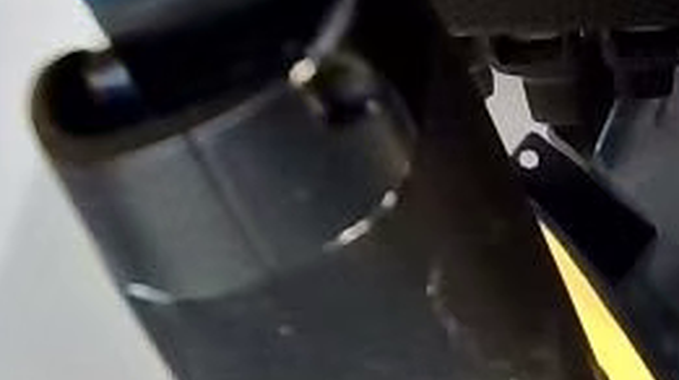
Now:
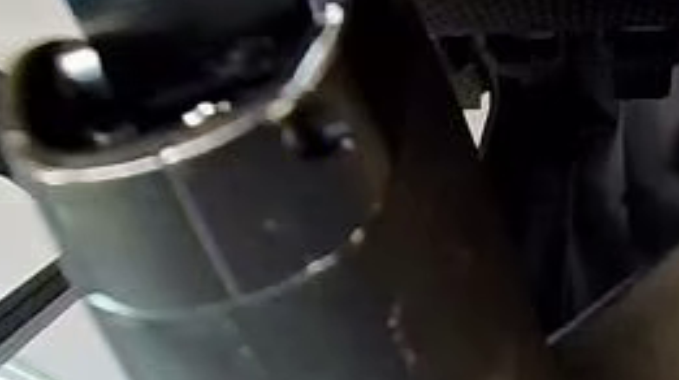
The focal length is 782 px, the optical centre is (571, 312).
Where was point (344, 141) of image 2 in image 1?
on the gripper
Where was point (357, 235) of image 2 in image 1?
on the gripper
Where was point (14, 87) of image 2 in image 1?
on the gripper
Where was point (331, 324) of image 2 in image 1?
on the gripper
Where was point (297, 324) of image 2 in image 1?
on the gripper
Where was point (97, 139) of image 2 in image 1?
on the gripper
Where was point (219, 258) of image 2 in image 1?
on the gripper
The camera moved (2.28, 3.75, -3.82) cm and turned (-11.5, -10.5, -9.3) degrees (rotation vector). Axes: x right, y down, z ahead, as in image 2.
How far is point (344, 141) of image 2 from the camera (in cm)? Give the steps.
Same point in image 1: it moves with the camera, so can't triangulate
Depth ~ 4.7 cm
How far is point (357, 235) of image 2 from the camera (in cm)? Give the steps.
Same point in image 1: it moves with the camera, so can't triangulate
Depth ~ 5.0 cm
